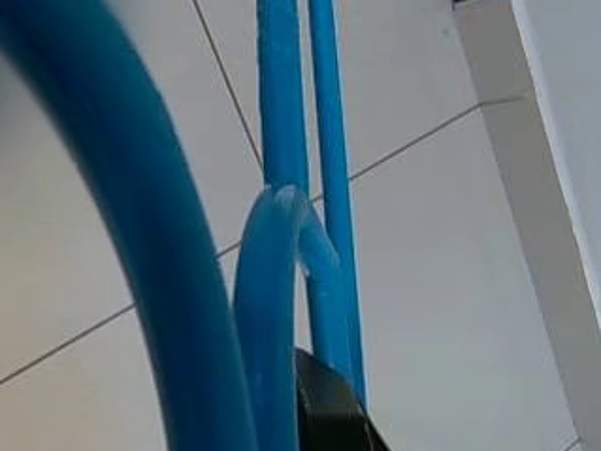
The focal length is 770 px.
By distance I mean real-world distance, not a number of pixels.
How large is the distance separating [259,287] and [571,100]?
96.7 cm

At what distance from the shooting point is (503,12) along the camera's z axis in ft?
3.28

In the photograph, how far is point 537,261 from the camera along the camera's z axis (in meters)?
1.06

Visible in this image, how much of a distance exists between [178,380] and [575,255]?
1041 millimetres

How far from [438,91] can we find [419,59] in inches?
1.85

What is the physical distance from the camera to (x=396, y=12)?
0.94 meters

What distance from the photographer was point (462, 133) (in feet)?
3.23

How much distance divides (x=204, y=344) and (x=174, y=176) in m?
0.01

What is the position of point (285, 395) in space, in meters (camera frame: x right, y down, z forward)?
(-0.002, 0.016, 0.071)

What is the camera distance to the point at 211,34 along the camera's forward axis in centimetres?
82.9

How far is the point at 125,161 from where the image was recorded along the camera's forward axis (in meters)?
0.06

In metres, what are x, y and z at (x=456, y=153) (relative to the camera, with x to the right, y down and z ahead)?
(0.191, -0.088, 0.985)

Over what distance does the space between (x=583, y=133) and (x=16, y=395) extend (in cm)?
73.0

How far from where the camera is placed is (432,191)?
969 millimetres

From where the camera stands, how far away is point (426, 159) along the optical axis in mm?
964

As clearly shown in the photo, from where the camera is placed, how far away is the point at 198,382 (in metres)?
0.06

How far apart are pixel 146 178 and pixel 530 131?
40.16 inches

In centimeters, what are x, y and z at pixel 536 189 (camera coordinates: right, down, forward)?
(30.0, -4.4, 102.9)
